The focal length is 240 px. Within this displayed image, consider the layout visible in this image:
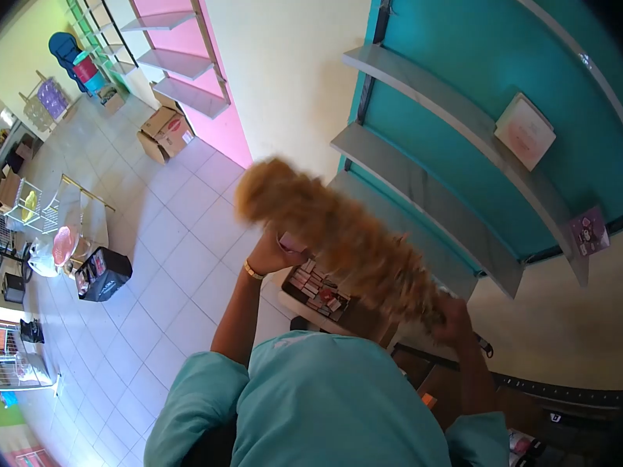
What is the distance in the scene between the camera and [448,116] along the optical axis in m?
0.268

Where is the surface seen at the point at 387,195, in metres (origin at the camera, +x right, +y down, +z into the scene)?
(0.248, -0.124, 0.749)

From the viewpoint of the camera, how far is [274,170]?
0.896 ft

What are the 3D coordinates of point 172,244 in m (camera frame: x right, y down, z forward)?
(-0.878, 0.063, 1.339)

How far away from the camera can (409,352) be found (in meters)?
1.065

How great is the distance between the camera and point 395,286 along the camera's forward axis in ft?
0.925

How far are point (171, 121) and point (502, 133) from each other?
5.726ft

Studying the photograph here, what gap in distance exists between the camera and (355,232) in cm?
27.8

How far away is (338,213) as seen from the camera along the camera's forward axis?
0.276 meters

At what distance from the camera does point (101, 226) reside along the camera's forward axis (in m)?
1.210

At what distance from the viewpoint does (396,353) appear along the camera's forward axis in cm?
110.4

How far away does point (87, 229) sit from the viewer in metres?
1.186

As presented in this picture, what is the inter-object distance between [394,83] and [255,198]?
25.8 cm

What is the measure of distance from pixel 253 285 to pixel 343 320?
968 mm

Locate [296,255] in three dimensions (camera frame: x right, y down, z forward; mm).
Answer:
(-21, 32, 338)
